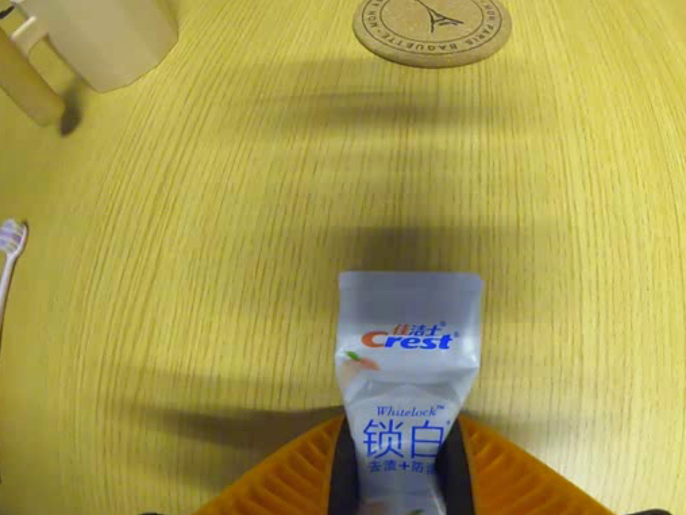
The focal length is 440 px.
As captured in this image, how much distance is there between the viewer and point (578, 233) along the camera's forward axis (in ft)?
0.53

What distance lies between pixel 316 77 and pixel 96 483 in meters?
0.26

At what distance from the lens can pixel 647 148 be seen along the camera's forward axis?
168 millimetres

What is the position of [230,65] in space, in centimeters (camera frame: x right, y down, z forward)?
(-7.0, -12.6, 22.8)

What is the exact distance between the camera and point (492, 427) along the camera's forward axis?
0.468 ft

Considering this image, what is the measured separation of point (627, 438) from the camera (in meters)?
0.13

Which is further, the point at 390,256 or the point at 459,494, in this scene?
the point at 390,256

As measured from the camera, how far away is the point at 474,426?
127 mm

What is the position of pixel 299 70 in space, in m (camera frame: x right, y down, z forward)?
(-0.026, -0.114, 0.217)

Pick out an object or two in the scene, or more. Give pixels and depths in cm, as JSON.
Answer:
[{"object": "cup", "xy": [97, 16], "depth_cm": 18.0}, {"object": "white toothpaste tube", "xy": [408, 348], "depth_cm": 12.4}, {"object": "round cork coaster", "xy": [432, 23], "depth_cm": 21.5}]

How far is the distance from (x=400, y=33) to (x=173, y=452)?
0.873ft

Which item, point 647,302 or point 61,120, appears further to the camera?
point 61,120

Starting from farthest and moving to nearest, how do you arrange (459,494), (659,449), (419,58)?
1. (419,58)
2. (659,449)
3. (459,494)

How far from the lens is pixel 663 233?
6.05 inches

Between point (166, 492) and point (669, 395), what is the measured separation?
0.709 ft

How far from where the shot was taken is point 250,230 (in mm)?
187

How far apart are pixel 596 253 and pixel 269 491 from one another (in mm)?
155

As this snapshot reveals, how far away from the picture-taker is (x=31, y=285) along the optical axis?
0.20 metres
